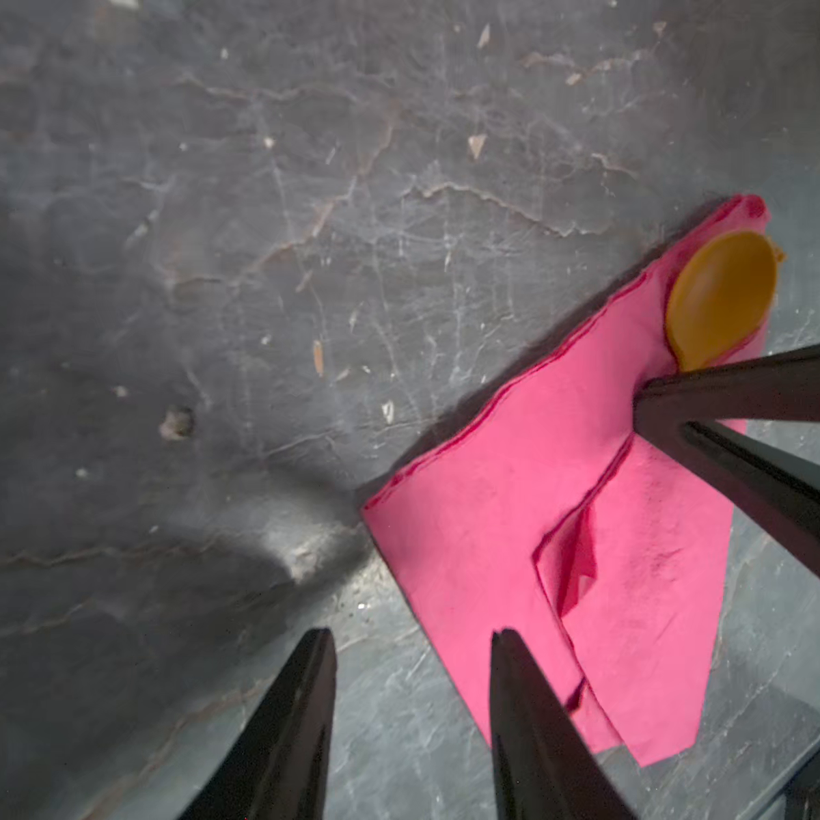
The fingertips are 0.02 metres off the work surface.
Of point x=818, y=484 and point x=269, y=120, point x=818, y=484 is higher.
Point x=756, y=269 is 0.02 metres above the work surface.
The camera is 0.10 metres above the work surface.
